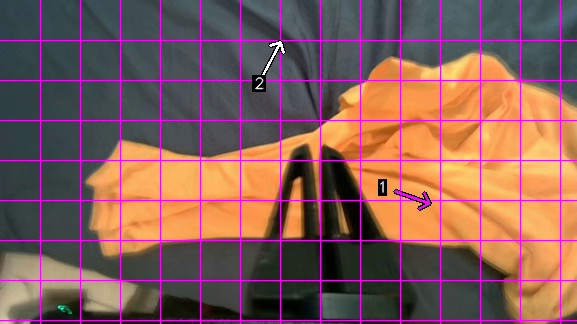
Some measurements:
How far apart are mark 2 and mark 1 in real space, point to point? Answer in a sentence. Going straight from mark 2 to mark 1 covers 258mm.
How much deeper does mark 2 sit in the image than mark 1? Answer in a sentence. Mark 2 is more remote from the camera than mark 1 by 89mm.
